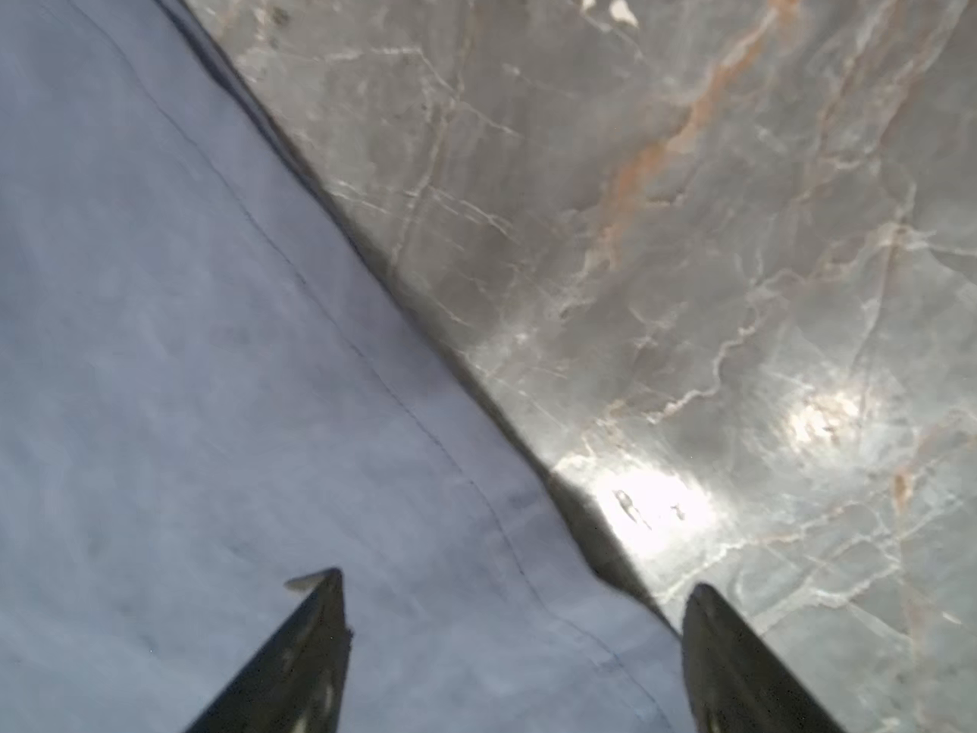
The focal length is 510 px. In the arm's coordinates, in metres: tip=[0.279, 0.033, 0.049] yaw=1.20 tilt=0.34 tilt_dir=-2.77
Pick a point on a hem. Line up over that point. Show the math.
Hem: at (451, 394)
Going straight down, the gripper lands at: (550, 485)
Offset right in the picture ≈ -0.027 m
Offset up in the picture ≈ 0.022 m
Picture right, in the arm's axes = (cos(yaw), sin(yaw)) = (cos(1.20), sin(1.20)) = (0.362, 0.932)
Picture up, in the arm's axes = (-sin(yaw), cos(yaw)) = (-0.932, 0.362)
Move = offset right × picture right + offset up × picture up = -0.027 × (0.362, 0.932) + 0.022 × (-0.932, 0.362) = (-0.030, -0.017) m
Target = tip + move = (0.279, 0.033) + (-0.030, -0.017) = (0.249, 0.016) m
Distance to move = √((-0.030)² + (-0.017)²) = 0.034 m
Already lined up (within 0.02 m)? 0.034 ≥ 0.02, so no
